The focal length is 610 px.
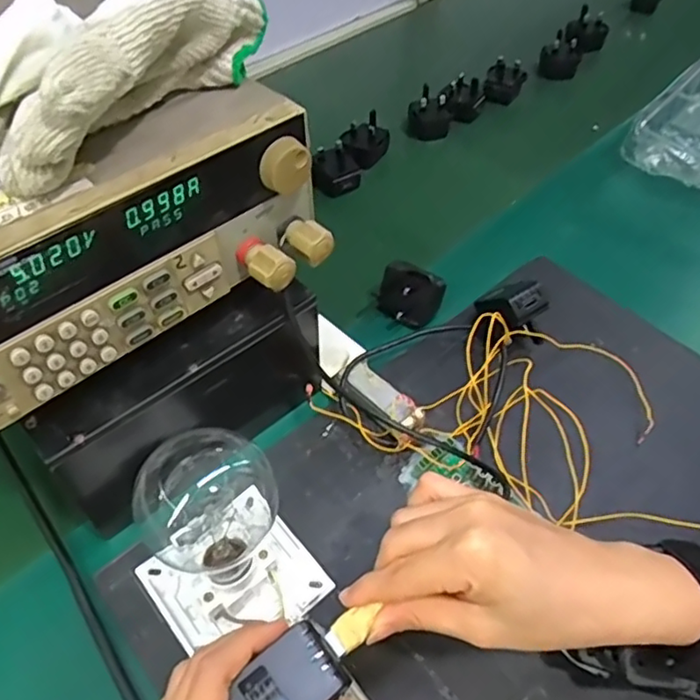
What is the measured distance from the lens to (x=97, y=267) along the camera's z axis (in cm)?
30.0

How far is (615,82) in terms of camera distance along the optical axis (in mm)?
925

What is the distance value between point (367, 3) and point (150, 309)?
849mm

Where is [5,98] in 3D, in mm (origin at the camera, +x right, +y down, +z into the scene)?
(-155, -113, 276)

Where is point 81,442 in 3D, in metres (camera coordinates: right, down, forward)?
(-0.142, 0.049, 0.324)

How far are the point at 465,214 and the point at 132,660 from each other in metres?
0.483

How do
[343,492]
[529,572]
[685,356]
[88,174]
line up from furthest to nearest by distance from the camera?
[685,356] > [343,492] > [88,174] > [529,572]

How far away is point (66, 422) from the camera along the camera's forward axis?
1.090ft

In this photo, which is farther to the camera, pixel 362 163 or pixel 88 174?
pixel 362 163

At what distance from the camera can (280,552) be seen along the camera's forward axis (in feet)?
1.261

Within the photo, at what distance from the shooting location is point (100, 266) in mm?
301

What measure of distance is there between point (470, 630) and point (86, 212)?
0.833 ft

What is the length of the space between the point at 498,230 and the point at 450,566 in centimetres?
42.5

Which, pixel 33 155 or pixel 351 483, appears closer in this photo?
pixel 33 155

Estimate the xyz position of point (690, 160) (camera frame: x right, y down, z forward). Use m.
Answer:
(0.328, -0.182, 0.590)

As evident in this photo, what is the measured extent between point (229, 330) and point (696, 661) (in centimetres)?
28.7

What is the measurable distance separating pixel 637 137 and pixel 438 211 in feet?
0.686

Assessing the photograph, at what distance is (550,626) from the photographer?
0.841 feet

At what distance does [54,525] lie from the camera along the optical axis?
15.53 inches

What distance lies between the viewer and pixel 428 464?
41.0 cm

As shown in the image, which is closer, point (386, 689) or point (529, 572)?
point (529, 572)

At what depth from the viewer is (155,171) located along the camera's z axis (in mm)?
294

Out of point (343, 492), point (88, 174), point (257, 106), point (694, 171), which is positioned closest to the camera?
point (88, 174)
